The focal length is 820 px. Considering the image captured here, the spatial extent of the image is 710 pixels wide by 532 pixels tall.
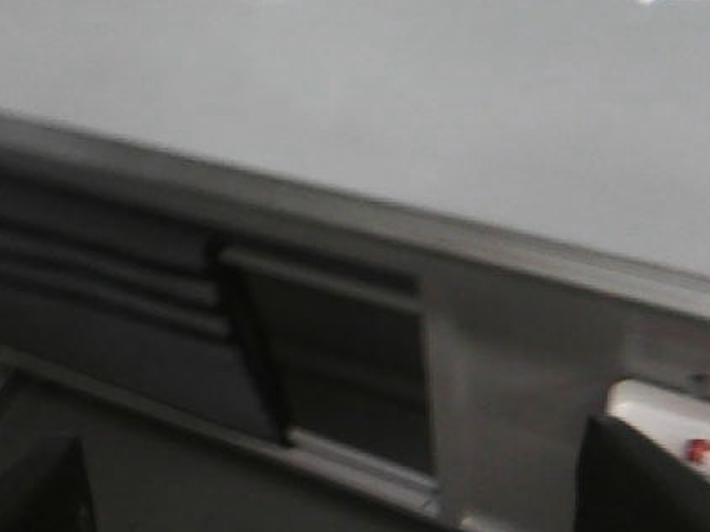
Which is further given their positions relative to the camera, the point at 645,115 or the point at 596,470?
the point at 645,115

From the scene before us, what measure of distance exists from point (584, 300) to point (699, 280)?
4.6cm

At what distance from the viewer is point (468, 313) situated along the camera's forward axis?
0.458m

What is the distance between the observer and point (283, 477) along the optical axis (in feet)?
3.914

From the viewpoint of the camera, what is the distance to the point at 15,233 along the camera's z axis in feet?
1.971

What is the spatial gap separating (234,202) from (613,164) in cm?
17.8

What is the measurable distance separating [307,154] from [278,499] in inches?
34.82

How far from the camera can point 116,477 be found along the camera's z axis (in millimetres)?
1224

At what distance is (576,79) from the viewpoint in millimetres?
327

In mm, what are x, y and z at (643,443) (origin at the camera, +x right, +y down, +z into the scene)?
(36, 22, 105)

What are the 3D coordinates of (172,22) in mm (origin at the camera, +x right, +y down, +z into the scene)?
(-87, -116, 390)

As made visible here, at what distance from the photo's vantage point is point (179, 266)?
0.545m

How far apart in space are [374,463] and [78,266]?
292 millimetres

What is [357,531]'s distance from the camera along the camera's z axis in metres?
1.137

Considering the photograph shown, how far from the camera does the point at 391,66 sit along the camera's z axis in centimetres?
35.5

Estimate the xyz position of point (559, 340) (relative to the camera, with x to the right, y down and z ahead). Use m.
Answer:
(0.111, 0.041, 0.451)

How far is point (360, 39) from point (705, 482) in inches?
11.43

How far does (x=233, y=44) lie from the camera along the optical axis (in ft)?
1.252

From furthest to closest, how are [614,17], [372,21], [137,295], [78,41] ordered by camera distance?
[137,295], [78,41], [372,21], [614,17]

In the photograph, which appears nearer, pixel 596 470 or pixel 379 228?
pixel 596 470

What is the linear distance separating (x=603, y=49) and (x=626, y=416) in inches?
8.51

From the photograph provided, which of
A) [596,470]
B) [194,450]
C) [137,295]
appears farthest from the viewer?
[194,450]

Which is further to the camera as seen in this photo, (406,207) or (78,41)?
(78,41)
